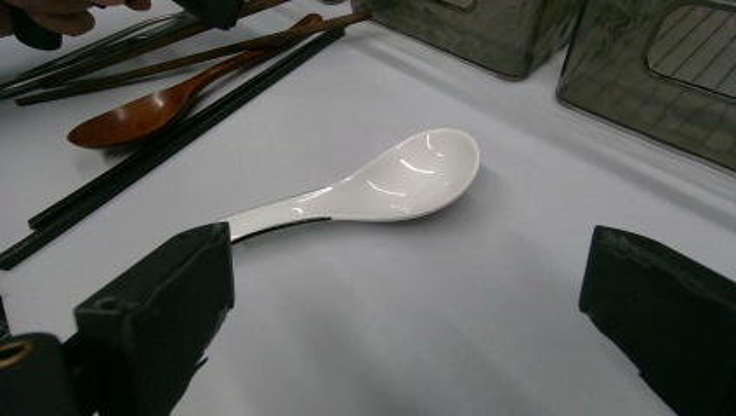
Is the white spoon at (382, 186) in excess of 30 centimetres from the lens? Nope.
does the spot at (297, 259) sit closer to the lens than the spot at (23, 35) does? Yep.
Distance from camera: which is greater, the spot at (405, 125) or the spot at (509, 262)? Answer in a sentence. Checking the spot at (405, 125) against the spot at (509, 262), the farther from the camera turns out to be the spot at (405, 125).
